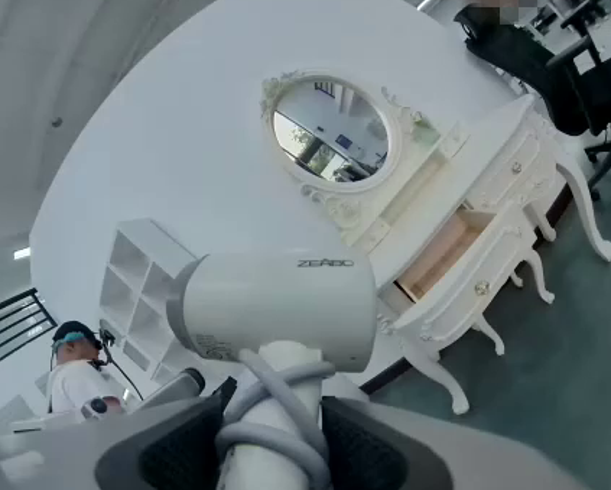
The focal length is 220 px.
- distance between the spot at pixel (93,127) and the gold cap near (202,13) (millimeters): not visible
- white hair dryer in view: yes
- the spot at pixel (428,187) camera depth (millimeters): 867
